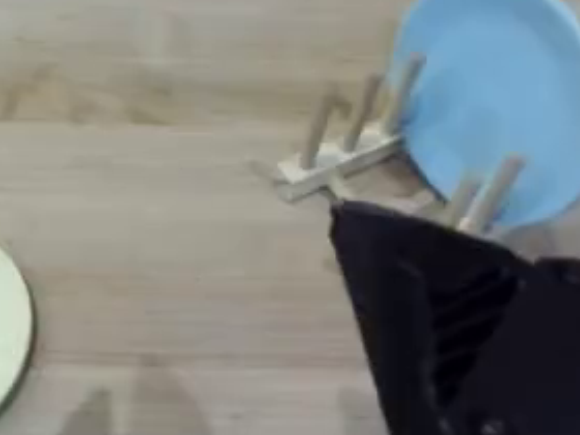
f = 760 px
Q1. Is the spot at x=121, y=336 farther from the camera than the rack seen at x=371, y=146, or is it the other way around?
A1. rack seen at x=371, y=146

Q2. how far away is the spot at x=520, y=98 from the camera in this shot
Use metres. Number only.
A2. 0.341

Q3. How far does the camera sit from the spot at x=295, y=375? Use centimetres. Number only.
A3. 34.0

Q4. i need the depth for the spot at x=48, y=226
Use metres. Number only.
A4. 0.359

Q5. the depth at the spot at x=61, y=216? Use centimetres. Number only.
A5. 36.3

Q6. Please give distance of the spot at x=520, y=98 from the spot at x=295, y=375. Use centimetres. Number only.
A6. 15.3

